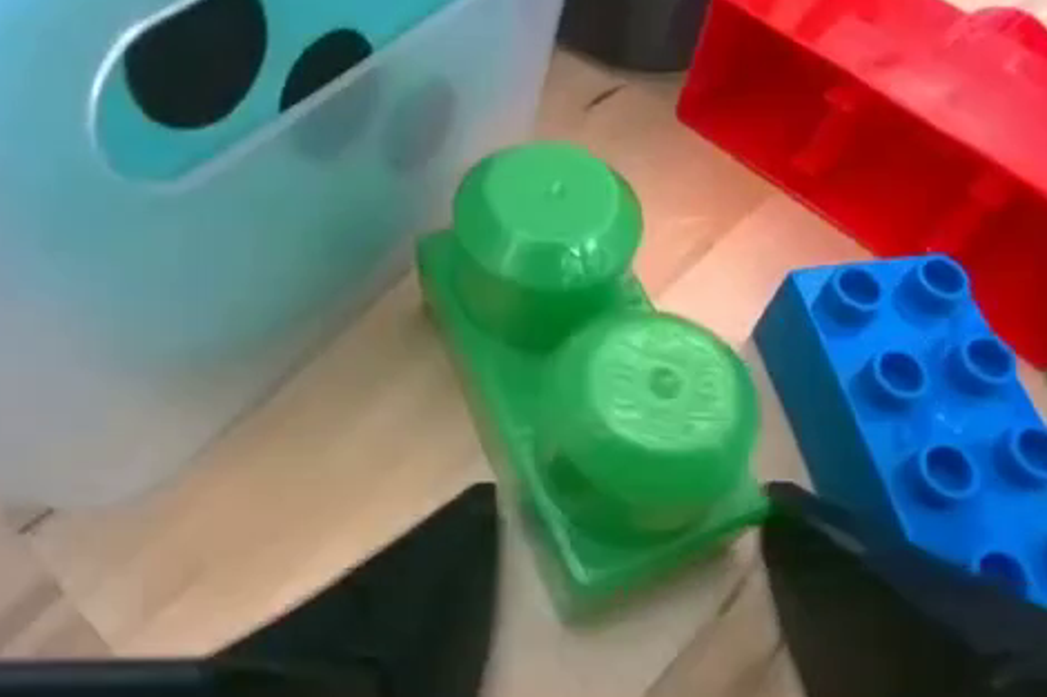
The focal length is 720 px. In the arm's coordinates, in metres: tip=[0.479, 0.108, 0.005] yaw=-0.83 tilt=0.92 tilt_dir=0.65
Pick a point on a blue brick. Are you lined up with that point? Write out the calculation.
Blue brick: at (950, 435)
Where the gripper would land if it went straight down: (641, 513)
Offset right in the image ≈ 0.046 m
Offset up in the image ≈ 0.010 m
Image right, in the arm's axes = (cos(yaw), sin(yaw)) = (cos(-0.83), sin(-0.83)) = (0.675, -0.738)
Image up, in the arm's axes = (-sin(yaw), cos(yaw)) = (0.738, 0.675)
Move = offset right * image right + offset up * image up = 0.046 * (0.675, -0.738) + 0.010 * (0.738, 0.675) = (0.038, -0.027) m
Target = tip + move = (0.479, 0.108) + (0.038, -0.027) = (0.517, 0.081) m
Length of the move = sqrt(0.038^2 + (-0.027)^2) = 0.047 m
Lined up (within 0.02 m)? 0.047 >= 0.02, so no
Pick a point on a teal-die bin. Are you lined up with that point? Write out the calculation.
Teal-die bin: at (194, 183)
Where the gripper would land if it went straight down: (641, 513)
Offset right in the image ≈ -0.059 m
Offset up in the image ≈ 0.020 m
Image right, in the arm's axes = (cos(yaw), sin(yaw)) = (cos(-0.83), sin(-0.83)) = (0.675, -0.738)
Image up, in the arm's axes = (-sin(yaw), cos(yaw)) = (0.738, 0.675)
Move = offset right * image right + offset up * image up = -0.059 * (0.675, -0.738) + 0.020 * (0.738, 0.675) = (-0.025, 0.057) m
Target = tip + move = (0.479, 0.108) + (-0.025, 0.057) = (0.454, 0.165) m
Length of the move = sqrt((-0.025)^2 + 0.057^2) = 0.062 m
Lined up (within 0.02 m)? 0.062 >= 0.02, so no
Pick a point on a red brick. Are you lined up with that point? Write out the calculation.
Red brick: at (972, 136)
Where the gripper would land if it went straight down: (641, 513)
Offset right in the image ≈ 0.057 m
Offset up in the image ≈ 0.063 m
Image right, in the arm's axes = (cos(yaw), sin(yaw)) = (cos(-0.83), sin(-0.83)) = (0.675, -0.738)
Image up, in the arm's axes = (-sin(yaw), cos(yaw)) = (0.738, 0.675)
Move = offset right * image right + offset up * image up = 0.057 * (0.675, -0.738) + 0.063 * (0.738, 0.675) = (0.085, 0.000) m
Target = tip + move = (0.479, 0.108) + (0.085, 0.000) = (0.564, 0.108) m
Length of the move = sqrt(0.085^2 + 0.000^2) = 0.085 m
Lined up (within 0.02 m)? 0.085 >= 0.02, so no
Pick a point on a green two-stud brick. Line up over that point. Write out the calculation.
Green two-stud brick: at (593, 415)
Where the gripper would land if it went straight down: (641, 513)
Offset right in the image ≈ -0.012 m
Offset up in the image ≈ -0.001 m
Image right, in the arm's axes = (cos(yaw), sin(yaw)) = (cos(-0.83), sin(-0.83)) = (0.675, -0.738)
Image up, in the arm's axes = (-sin(yaw), cos(yaw)) = (0.738, 0.675)
Move = offset right * image right + offset up * image up = -0.012 * (0.675, -0.738) + (-0.001) * (0.738, 0.675) = (-0.009, 0.008) m
Target = tip + move = (0.479, 0.108) + (-0.009, 0.008) = (0.470, 0.116) m
Length of the move = sqrt((-0.009)^2 + 0.008^2) = 0.012 m
Lined up before the move (within 0.02 m)? 0.012 < 0.02, so yes
